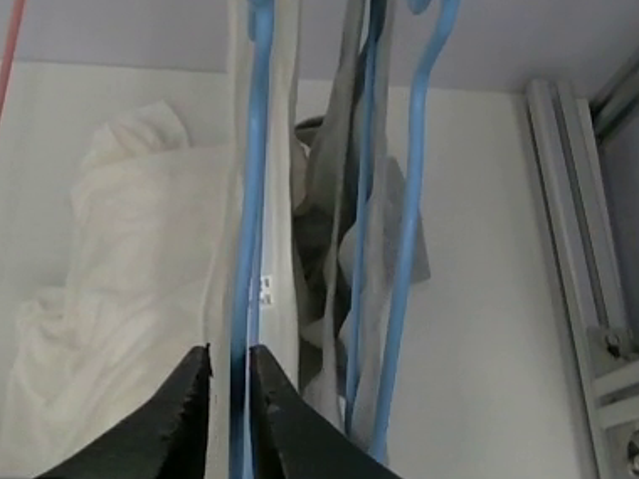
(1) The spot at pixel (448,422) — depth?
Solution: 545 mm
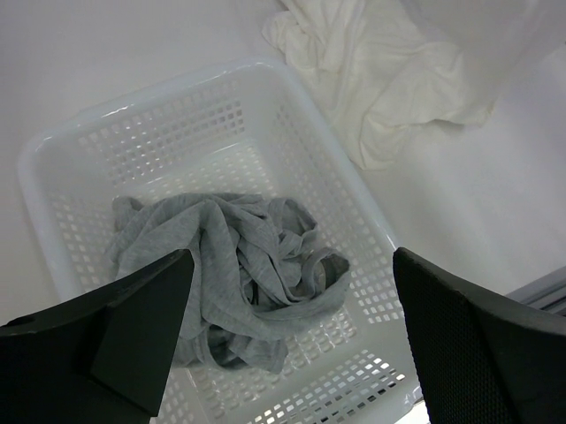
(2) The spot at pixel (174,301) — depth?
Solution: 128 mm
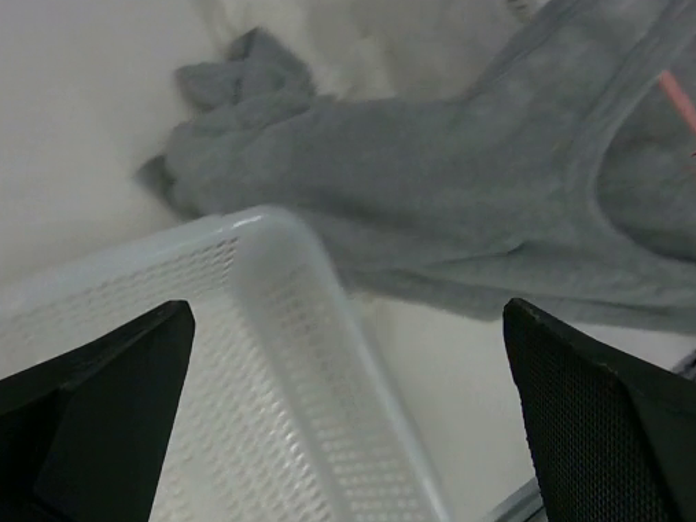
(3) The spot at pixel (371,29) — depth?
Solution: 564 mm
